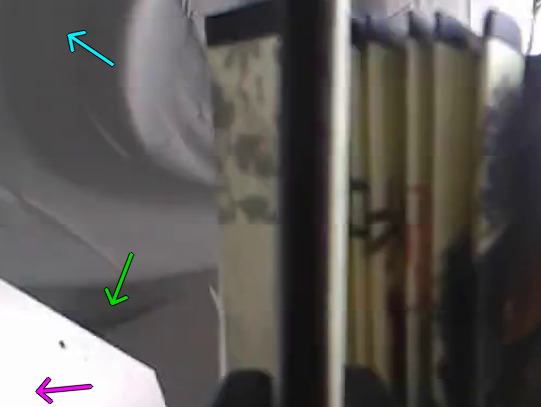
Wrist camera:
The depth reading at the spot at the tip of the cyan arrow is 1.48 m.
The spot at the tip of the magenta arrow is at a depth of 0.51 m.
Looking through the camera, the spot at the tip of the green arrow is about 2.18 m away.
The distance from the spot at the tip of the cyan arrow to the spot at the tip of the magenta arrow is 1.05 m.
